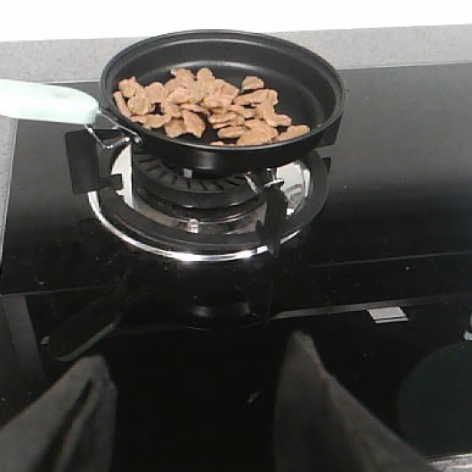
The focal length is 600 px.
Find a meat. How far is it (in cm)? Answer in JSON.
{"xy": [198, 104], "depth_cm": 40.9}
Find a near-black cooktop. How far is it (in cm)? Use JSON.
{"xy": [384, 279], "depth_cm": 39.9}
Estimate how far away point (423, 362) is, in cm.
35.2
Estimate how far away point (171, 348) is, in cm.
35.5
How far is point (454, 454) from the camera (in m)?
0.311
